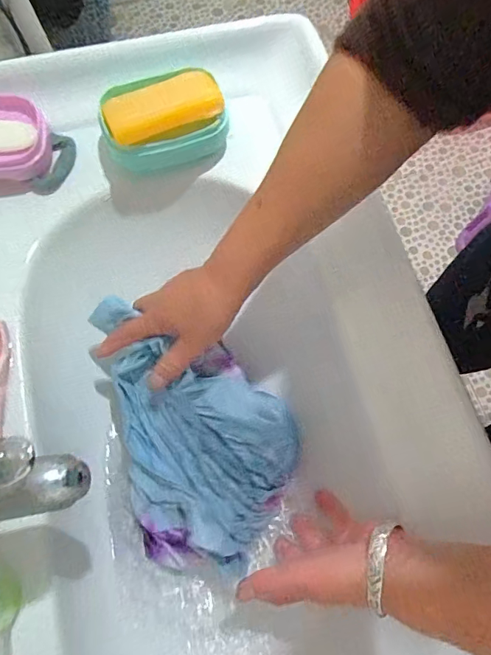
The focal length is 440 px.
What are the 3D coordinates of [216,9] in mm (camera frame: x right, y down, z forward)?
(-95, -1038, 1433)

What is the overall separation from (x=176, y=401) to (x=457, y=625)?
0.27 m

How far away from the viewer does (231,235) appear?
340 millimetres

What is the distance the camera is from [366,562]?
11.94 inches

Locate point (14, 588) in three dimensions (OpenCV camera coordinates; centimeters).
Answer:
(-17.1, 19.3, 32.4)

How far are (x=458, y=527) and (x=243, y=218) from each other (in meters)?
0.33

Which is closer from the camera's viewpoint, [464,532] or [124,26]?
[464,532]

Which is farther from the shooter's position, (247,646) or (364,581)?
(247,646)

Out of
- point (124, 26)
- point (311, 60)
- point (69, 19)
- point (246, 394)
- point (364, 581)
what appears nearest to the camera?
point (364, 581)

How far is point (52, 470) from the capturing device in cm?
26.3

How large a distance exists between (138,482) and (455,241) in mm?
1052

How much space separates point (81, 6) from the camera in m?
1.19

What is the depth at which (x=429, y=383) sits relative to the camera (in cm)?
47.5

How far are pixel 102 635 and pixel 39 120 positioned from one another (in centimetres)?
47.9

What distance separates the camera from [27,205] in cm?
43.2

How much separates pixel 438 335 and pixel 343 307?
0.11 m

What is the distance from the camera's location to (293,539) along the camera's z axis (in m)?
0.42

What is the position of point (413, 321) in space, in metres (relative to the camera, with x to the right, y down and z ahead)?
(0.188, -0.007, 0.489)

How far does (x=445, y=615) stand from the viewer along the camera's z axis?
0.27 meters

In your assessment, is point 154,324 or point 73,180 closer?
point 154,324

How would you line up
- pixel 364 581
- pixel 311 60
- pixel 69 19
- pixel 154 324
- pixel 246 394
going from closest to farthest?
1. pixel 364 581
2. pixel 154 324
3. pixel 246 394
4. pixel 311 60
5. pixel 69 19

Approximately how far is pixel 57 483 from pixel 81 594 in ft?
0.65

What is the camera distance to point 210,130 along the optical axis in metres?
0.41
